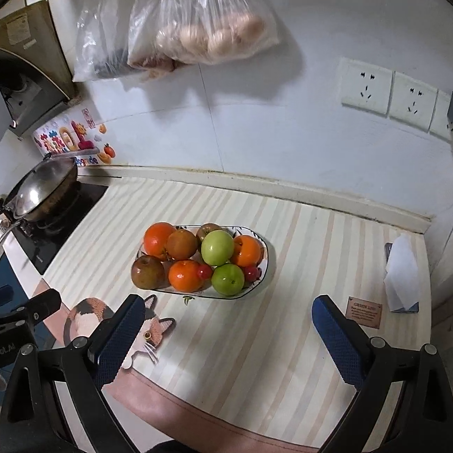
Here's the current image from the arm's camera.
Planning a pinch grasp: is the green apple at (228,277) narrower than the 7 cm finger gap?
Yes.
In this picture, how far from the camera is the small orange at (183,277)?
Estimated at 35.3 cm.
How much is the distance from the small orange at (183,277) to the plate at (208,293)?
Around 5.2 cm, point to point.
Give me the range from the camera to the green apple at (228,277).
Somewhere near 33.6 cm.
